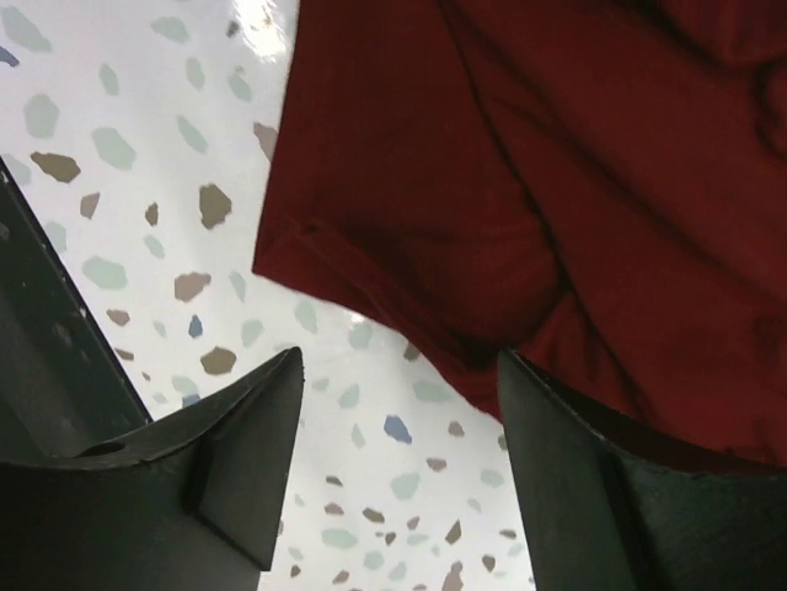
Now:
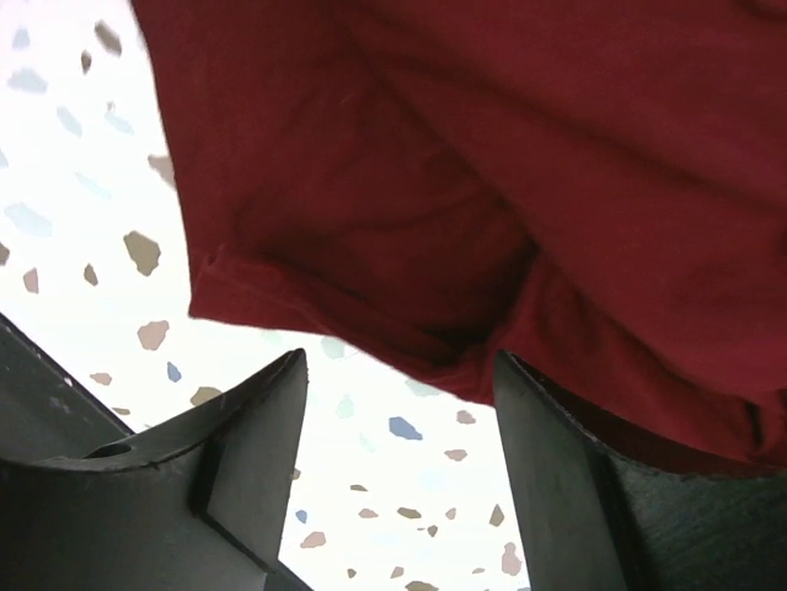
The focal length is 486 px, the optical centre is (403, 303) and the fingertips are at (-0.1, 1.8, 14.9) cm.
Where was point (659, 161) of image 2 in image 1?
[689, 238]
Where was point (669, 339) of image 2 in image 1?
[658, 384]
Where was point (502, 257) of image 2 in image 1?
[535, 289]
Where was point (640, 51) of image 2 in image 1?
[690, 153]
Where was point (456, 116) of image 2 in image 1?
[542, 163]
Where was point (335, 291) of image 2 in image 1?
[396, 282]
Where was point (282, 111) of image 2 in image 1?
[392, 119]
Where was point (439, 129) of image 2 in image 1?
[525, 170]
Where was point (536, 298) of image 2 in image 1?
[556, 328]
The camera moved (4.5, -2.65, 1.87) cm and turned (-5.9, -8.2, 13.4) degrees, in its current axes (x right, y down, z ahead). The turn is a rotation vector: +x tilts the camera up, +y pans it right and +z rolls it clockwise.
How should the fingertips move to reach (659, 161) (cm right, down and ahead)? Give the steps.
Same point in image 1: (689, 238)
Lens distortion: small
Without the rotation = (689, 238) rotated by (5.9, 8.2, -13.4) degrees = (768, 94)
Parallax in x = 768 - 659 = 109 px
Pixels from centre = 768 - 403 = 365 px
Depth = (focal length * move right - pixels from centre * move ahead) / parallax = (486 * 4.5 - 365 * 1.87) / 109 = (2187 - 682.55) / 109 = 1504.45 / 109 = 13.8 cm
Right of the camera = (x - centre x) * depth / focal length = (659 - 403) * 13.8 / 486 = 7.3 cm
Down from the camera = (y - centre y) * depth / focal length = (161 - 303) * 13.8 / 486 = -4.0 cm
Offset = (right, down, depth) - fingertips = (7.3, -4.0, 13.8) - (-0.1, 1.8, 14.9) = (7.4, -5.8, -1.1) cm
Between the fingers? no
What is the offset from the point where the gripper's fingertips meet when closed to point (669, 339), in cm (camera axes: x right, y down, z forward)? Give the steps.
Same point in image 1: (658, 384)
Lens distortion: small
Without the rotation = (658, 384) rotated by (5.9, 8.2, -13.4) degrees = (760, 264)
Parallax in x = 760 - 669 = 91 px
Pixels from centre = 760 - 403 = 357 px
Depth = (focal length * move right - pixels from centre * move ahead) / parallax = (486 * 4.5 - 357 * 1.87) / 91 = (2187 - 667.59) / 91 = 1519.41 / 91 = 16.7 cm
Right of the camera: about 9.3 cm
Down from the camera: about 1.3 cm
Offset = (right, down, depth) - fingertips = (9.3, 1.3, 16.7) - (-0.1, 1.8, 14.9) = (9.4, -0.5, 1.8) cm
Between the fingers? no
